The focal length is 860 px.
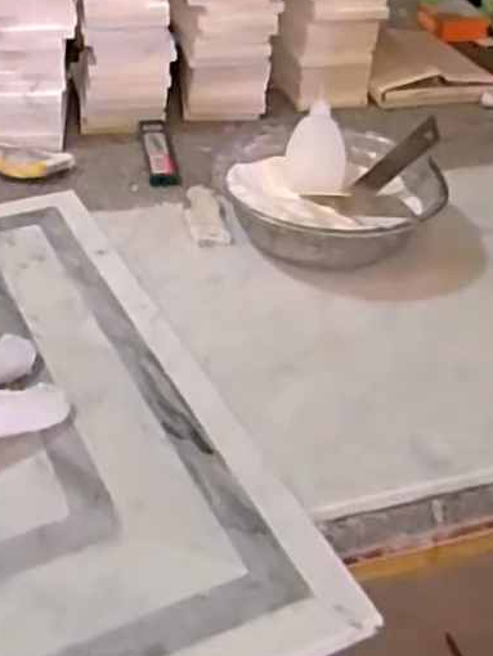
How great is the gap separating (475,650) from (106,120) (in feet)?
1.934

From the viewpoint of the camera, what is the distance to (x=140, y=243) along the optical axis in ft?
2.082

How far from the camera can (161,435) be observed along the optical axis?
46.3 centimetres

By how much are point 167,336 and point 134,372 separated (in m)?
0.040

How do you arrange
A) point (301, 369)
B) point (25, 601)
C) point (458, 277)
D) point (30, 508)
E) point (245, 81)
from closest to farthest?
point (25, 601), point (30, 508), point (301, 369), point (458, 277), point (245, 81)

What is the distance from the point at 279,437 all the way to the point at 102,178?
333 millimetres

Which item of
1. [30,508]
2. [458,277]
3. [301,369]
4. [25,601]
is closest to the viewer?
[25,601]

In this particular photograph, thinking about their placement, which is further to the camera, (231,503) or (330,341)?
(330,341)

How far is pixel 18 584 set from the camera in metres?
0.389

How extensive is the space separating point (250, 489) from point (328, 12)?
0.534 metres

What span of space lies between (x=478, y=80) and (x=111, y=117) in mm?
386

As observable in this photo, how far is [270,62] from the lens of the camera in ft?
2.675

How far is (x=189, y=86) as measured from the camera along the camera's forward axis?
82.4cm

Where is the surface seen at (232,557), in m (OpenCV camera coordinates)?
(-0.008, 0.099, 0.413)

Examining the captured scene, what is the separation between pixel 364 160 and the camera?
0.691 metres

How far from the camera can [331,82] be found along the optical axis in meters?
0.862

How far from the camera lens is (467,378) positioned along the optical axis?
1.768 feet

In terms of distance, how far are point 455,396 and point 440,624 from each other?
1.457ft

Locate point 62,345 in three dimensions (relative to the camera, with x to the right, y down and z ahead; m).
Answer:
(-0.111, 0.010, 0.522)

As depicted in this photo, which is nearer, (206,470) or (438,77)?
(206,470)

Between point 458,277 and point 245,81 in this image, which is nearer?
point 458,277

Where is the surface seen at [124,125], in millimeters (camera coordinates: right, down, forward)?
(-116, -191, 798)

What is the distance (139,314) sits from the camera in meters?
0.549
